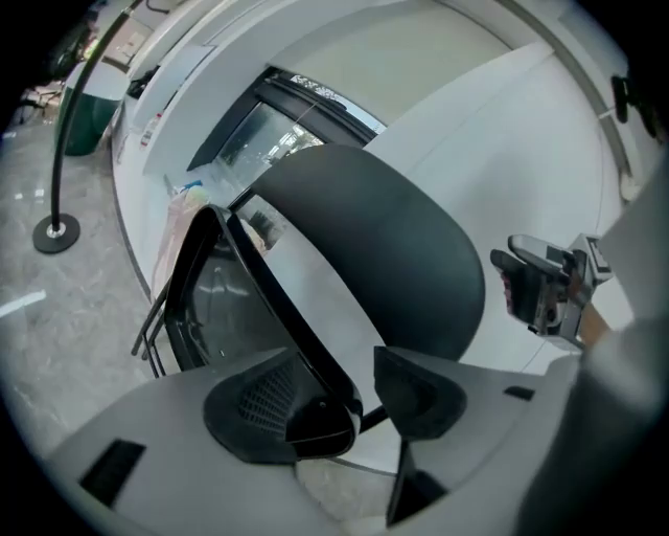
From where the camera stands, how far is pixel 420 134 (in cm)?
23.4

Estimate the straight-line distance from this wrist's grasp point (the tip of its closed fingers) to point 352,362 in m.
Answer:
0.31

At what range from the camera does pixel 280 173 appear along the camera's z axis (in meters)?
0.25

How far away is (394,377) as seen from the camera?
0.232 feet

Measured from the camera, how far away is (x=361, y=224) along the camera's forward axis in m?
0.22

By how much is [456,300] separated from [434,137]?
31.1cm

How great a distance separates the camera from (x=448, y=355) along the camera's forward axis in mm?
163

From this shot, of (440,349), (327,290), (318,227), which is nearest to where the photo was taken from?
(440,349)

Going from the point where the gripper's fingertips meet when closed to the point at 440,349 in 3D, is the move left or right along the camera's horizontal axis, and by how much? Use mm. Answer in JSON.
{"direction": "right", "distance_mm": 125}

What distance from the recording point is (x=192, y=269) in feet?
0.92

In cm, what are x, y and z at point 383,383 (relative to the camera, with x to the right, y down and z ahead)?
(2.8, 6.9, 8.1)

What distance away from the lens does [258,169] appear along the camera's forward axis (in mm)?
633

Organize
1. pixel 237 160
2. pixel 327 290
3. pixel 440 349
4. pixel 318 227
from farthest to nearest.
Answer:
pixel 237 160, pixel 327 290, pixel 318 227, pixel 440 349

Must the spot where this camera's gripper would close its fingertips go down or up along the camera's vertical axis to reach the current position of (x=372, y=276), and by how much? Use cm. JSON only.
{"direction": "up", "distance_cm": 4.2}

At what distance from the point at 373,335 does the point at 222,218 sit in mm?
352

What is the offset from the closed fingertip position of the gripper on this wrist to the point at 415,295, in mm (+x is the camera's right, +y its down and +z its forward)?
(94, -18, 79)

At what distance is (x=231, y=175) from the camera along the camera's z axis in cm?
64.9

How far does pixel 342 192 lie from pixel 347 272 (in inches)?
4.88

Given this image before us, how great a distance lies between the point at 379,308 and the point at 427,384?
0.515 feet

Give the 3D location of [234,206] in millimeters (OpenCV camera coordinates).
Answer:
(-200, -122, 270)

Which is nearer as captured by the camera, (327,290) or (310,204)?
(310,204)

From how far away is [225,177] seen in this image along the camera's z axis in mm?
647

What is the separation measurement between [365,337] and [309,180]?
0.34m

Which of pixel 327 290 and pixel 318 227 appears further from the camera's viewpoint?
pixel 327 290

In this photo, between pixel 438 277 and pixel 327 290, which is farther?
pixel 327 290

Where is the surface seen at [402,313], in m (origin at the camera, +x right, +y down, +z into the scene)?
(0.086, 0.058, 0.191)
